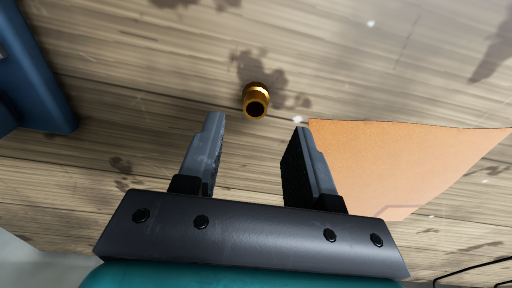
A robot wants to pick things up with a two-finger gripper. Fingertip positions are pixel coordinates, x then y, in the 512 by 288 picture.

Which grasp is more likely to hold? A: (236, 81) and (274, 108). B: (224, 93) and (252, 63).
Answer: A

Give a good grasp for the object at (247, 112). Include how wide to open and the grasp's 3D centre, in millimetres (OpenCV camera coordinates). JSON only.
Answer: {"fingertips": [[231, 94], [282, 96]], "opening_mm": 46, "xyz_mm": [1, -44, 172]}

